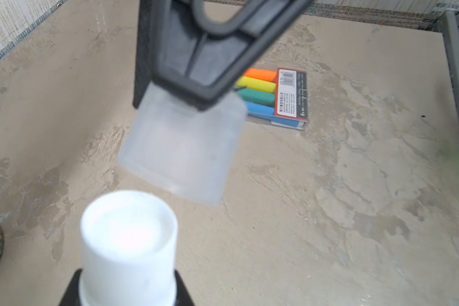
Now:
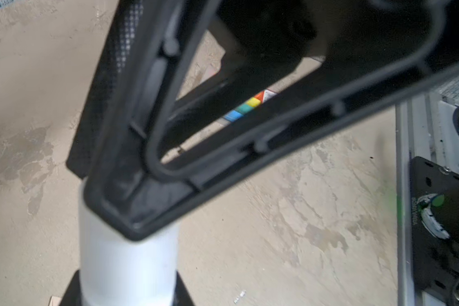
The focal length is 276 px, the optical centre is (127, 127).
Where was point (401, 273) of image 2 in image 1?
out of view
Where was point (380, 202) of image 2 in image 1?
[444, 167]
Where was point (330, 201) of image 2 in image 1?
[379, 180]
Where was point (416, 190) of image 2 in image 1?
out of view
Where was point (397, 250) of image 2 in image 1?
out of view
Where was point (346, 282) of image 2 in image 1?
[414, 275]
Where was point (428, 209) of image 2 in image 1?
out of view
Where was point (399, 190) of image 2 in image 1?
out of view
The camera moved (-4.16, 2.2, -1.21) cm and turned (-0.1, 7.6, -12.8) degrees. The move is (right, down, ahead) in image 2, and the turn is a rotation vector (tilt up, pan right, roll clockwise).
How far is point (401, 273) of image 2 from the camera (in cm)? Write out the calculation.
Same point in image 1: out of view, so can't triangulate
Depth ≈ 30.6 cm
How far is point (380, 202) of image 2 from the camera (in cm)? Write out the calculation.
Same point in image 1: (444, 167)
Lens distortion: small, but non-square pixels can throw off triangulation
Depth ≈ 36.0 cm
